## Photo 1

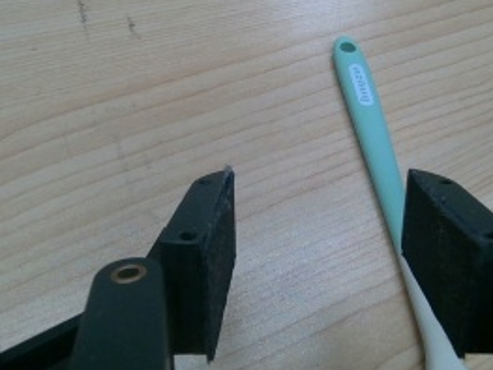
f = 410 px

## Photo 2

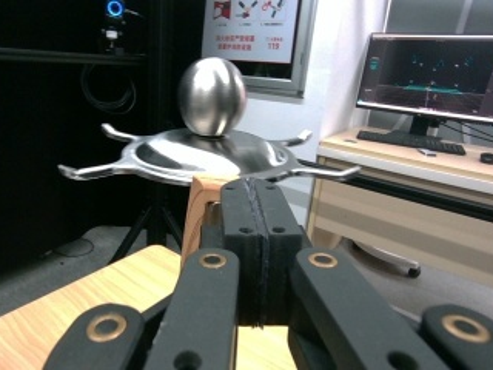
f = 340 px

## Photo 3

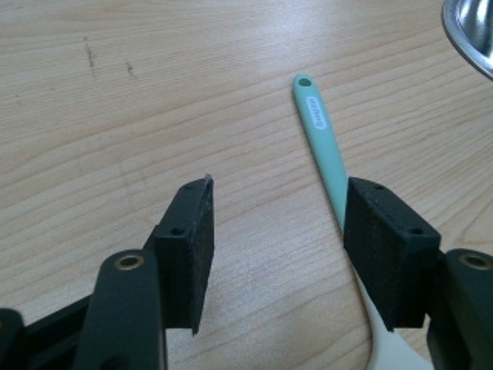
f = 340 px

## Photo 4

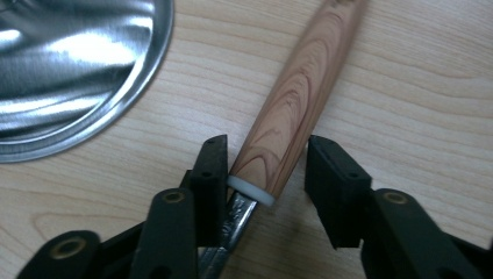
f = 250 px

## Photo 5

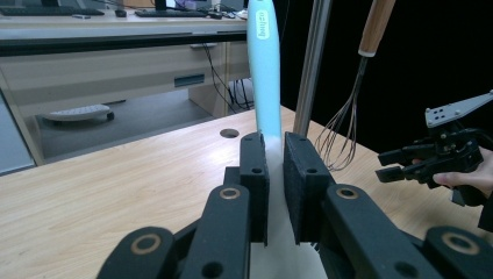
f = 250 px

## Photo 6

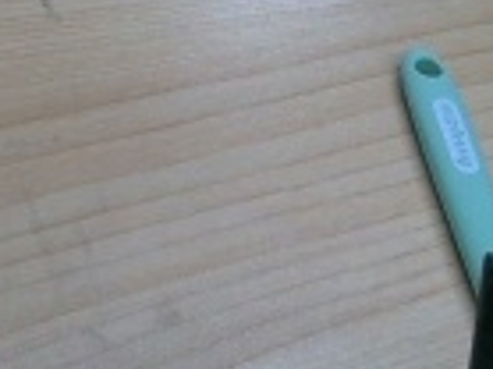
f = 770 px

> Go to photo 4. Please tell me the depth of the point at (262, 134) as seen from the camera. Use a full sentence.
Relative to the camera, the point at (262, 134) sits at a depth of 9.1 cm.
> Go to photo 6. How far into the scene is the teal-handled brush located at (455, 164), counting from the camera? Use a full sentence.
The camera is separated from the teal-handled brush located at (455, 164) by 19.8 cm.
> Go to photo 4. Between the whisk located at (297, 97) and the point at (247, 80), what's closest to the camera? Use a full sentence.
Between the whisk located at (297, 97) and the point at (247, 80), the lens is nearest to the whisk located at (297, 97).
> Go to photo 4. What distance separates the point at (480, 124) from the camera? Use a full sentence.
The z-distance from the camera to the point at (480, 124) is 11.2 cm.
